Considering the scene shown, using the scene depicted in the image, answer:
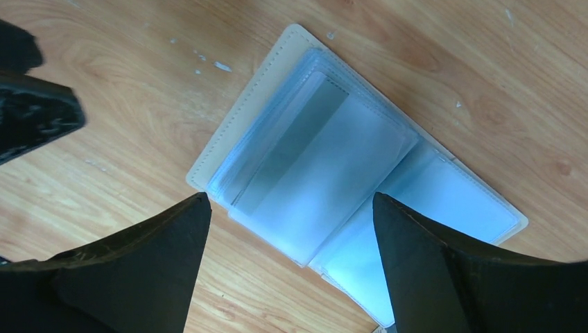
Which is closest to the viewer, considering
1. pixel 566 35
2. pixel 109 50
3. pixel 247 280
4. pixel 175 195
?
pixel 566 35

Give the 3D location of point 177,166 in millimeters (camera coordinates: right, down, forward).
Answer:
(-66, 1, 172)

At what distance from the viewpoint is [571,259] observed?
0.546 ft

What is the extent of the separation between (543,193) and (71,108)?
20.8 centimetres

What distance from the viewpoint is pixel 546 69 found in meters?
0.131

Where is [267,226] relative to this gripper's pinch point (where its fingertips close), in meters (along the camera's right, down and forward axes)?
(-0.007, 0.017, 0.019)

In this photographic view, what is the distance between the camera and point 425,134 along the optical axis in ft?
0.481

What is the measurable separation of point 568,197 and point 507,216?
3.0 centimetres

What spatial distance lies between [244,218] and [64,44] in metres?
0.130

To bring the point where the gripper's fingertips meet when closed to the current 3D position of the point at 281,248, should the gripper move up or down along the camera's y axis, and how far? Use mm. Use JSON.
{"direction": "down", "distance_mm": 32}

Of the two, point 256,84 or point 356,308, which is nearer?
point 256,84

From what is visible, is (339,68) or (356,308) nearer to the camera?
(339,68)

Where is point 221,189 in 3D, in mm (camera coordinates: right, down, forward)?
(-40, 14, 170)

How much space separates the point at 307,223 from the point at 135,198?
0.357ft

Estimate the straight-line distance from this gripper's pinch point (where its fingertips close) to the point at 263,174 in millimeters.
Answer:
18

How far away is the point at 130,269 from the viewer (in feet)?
0.252

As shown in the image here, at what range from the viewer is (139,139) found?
16.8cm

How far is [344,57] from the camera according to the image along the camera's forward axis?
0.454ft

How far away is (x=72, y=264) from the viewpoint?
0.198 feet

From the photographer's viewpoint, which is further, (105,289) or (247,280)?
(247,280)

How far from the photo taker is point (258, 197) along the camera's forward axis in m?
0.163

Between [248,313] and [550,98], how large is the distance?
218 millimetres

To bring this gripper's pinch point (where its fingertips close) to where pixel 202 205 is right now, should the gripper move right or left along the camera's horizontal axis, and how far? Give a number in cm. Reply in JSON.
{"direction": "left", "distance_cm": 3.5}

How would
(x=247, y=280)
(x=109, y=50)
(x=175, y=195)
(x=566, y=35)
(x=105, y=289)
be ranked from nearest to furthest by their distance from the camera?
(x=105, y=289)
(x=566, y=35)
(x=109, y=50)
(x=175, y=195)
(x=247, y=280)

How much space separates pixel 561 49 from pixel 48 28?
0.241 meters

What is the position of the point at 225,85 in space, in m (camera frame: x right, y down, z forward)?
(-0.033, -0.040, 0.150)

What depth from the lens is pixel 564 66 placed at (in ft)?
0.424
